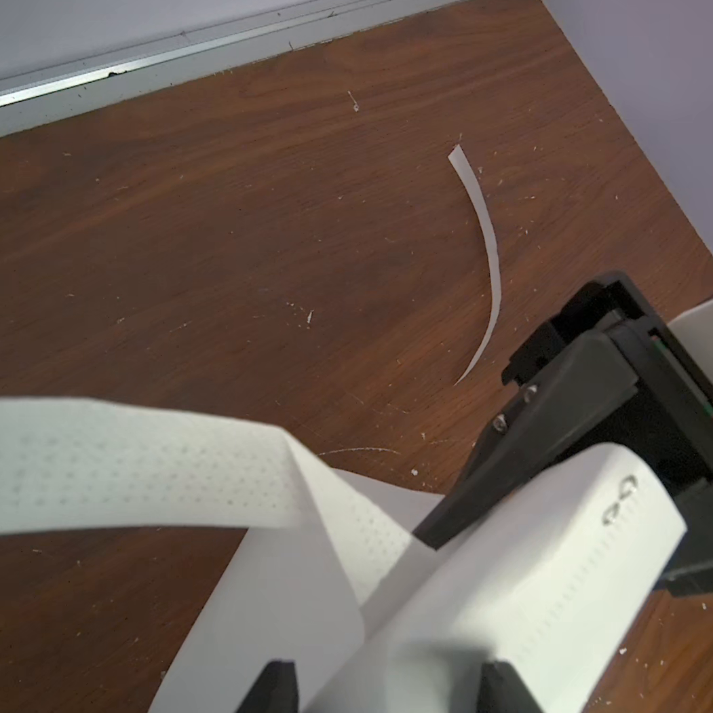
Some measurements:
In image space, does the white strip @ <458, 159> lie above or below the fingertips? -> Above.
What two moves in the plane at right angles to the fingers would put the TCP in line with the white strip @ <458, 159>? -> Right 6.7 cm / up 9.1 cm.
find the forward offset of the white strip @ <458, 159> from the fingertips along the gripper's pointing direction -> 42.1 cm.
